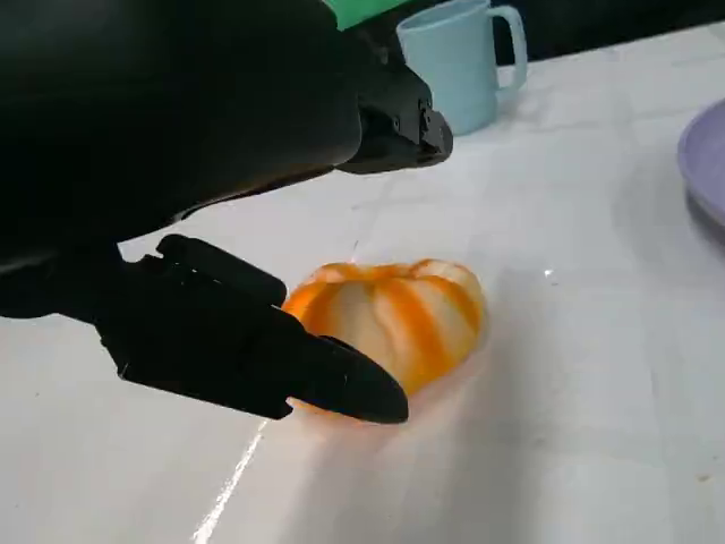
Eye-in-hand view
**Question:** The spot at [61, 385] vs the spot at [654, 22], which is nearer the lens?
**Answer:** The spot at [61, 385]

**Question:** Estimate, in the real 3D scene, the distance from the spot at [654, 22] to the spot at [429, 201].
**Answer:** 0.533 metres

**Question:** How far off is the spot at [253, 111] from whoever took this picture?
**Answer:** 0.068 metres

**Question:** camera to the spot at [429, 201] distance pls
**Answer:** 0.339 metres

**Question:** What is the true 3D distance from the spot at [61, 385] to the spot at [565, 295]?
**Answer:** 0.330 metres

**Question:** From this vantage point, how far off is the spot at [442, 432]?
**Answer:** 0.189 metres

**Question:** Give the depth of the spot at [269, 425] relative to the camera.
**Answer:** 0.223 metres

